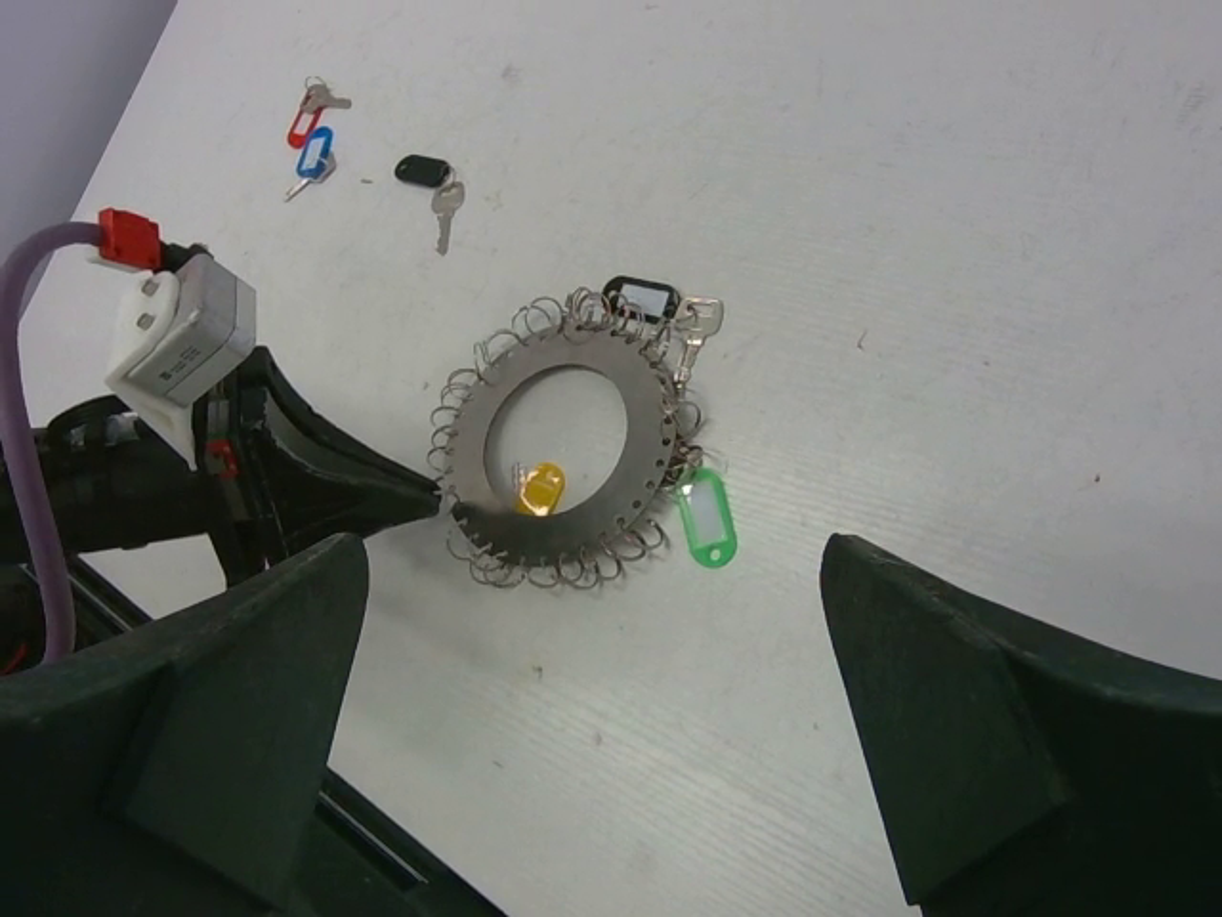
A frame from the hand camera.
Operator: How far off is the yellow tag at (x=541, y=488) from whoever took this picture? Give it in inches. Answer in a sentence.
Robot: The estimated depth of the yellow tag at (x=541, y=488) from the camera is 15.8 in.
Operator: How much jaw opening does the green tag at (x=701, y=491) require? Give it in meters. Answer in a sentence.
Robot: A grasp on the green tag at (x=701, y=491) requires a jaw opening of about 0.022 m.
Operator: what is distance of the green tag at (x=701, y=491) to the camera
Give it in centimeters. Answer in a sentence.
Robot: From the lens, the green tag at (x=701, y=491) is about 36.2 cm away.
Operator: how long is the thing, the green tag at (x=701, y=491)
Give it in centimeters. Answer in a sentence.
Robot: The span of the green tag at (x=701, y=491) along its longest direction is 4.7 cm.
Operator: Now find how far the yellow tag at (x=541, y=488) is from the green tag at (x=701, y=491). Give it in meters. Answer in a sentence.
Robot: A straight line from the green tag at (x=701, y=491) to the yellow tag at (x=541, y=488) would be 0.089 m long.
